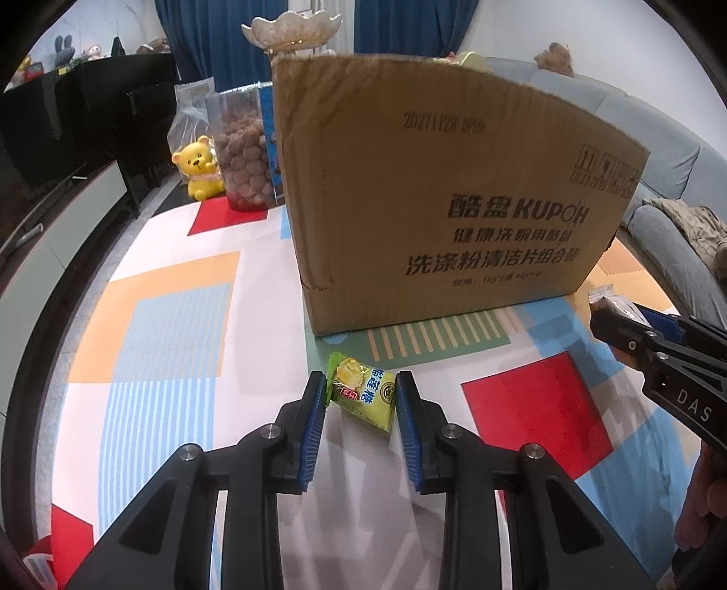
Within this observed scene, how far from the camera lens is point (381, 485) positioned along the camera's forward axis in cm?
11.6

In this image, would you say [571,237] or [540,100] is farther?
[571,237]

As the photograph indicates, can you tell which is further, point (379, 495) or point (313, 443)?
point (379, 495)

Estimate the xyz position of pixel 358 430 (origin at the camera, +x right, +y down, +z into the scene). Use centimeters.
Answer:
(-0.1, 6.3, 13.5)

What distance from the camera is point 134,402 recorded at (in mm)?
135

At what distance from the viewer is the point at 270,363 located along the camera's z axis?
0.529ft

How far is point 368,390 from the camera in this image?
11.1 cm

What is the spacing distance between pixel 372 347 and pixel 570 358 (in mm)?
147

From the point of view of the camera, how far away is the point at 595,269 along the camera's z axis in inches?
9.00

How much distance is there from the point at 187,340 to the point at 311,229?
130 millimetres

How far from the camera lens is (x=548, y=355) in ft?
0.530

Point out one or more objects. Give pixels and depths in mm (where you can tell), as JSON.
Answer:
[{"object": "white packet", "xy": [609, 297]}, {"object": "black cabinet", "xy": [113, 114]}, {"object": "tall brown cardboard box", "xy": [454, 182], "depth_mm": 105}, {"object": "table", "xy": [158, 318], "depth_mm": 183}]

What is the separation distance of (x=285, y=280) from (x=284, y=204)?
12.5cm

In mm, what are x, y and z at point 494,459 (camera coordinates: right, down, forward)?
(39, 45, 67)

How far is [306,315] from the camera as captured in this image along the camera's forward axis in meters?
0.186

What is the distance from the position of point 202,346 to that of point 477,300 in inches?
7.39

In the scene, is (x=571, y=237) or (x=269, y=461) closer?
(x=269, y=461)

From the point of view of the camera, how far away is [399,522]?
103 mm
